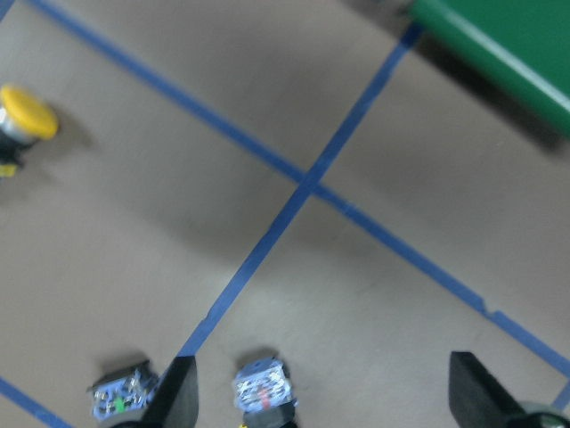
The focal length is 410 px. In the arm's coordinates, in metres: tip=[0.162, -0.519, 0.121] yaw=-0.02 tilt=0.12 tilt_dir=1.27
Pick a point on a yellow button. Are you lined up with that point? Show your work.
Yellow button: pixel (30, 113)
Going straight down, the gripper lands at: (300, 298)
Error right in the picture: about -0.168 m
Error up in the picture: about 0.125 m
Picture right, in the arm's axes = (cos(yaw), sin(yaw)) = (cos(-0.02), sin(-0.02)) = (1.000, -0.020)
Picture up, in the arm's axes = (-sin(yaw), cos(yaw)) = (0.020, 1.000)
Move = error right * picture right + error up * picture up = -0.168 * (1.000, -0.020) + 0.125 * (0.020, 1.000) = (-0.166, 0.128) m
New position = tip + move = (0.162, -0.519) + (-0.166, 0.128) = (-0.004, -0.391) m
Distance to move = sqrt((-0.166)^2 + 0.128^2) = 0.210 m
Lined up (within 0.02 m)? 0.210 >= 0.02, so no
